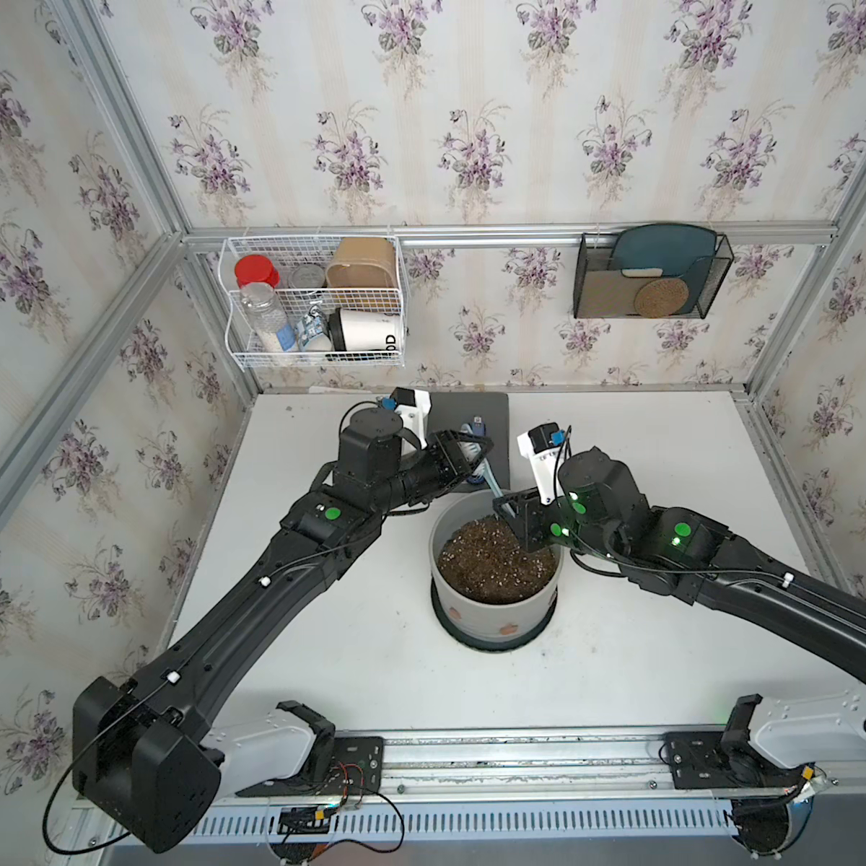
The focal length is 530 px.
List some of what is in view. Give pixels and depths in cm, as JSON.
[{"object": "white black cup", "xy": [351, 330], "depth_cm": 95.0}, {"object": "clear plastic bottle", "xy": [265, 318], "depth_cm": 92.5}, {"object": "teal plate", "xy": [687, 258], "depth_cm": 95.3}, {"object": "dark green pot saucer", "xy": [490, 644], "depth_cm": 83.4}, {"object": "round cork coaster", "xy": [656, 297], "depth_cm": 98.7}]
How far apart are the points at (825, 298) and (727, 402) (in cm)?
28.5
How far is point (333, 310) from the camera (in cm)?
95.0
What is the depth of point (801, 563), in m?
0.95
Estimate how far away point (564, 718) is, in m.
0.79
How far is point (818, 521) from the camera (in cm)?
106.3
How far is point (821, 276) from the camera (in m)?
1.03
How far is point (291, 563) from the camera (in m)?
0.49
